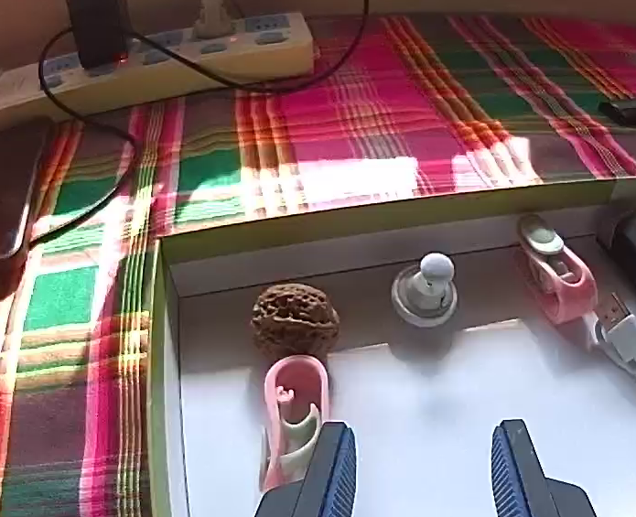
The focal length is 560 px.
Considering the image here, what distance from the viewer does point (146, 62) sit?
14.75 inches

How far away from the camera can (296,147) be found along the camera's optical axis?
32.0 centimetres

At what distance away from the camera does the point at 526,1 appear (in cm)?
49.7

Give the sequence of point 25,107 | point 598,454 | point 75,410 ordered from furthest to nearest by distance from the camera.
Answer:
point 25,107 → point 75,410 → point 598,454

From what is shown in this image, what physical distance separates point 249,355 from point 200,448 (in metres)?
0.043

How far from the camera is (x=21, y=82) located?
38.3 cm

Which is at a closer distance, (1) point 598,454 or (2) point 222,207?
(1) point 598,454

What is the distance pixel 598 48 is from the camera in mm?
450

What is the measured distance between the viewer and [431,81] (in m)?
0.386

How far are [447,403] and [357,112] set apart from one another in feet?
0.690

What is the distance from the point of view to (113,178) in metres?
0.316

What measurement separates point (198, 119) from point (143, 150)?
1.70 inches

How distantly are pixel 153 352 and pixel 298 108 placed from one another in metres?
0.226

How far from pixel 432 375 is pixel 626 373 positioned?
3.15 inches

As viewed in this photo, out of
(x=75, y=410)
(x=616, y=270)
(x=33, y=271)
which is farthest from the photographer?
(x=33, y=271)

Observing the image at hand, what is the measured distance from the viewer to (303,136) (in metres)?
0.333

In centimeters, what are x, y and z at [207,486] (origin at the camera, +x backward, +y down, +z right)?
(-17.7, 7.5, -3.9)

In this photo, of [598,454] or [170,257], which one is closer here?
[598,454]

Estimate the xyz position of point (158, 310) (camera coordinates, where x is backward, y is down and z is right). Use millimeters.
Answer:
(-196, 18, -57)

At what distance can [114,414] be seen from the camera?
20.3cm

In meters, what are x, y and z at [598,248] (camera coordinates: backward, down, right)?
(-0.248, -0.006, 0.134)

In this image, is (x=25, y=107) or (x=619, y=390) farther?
(x=25, y=107)

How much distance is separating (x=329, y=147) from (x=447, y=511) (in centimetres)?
21.5
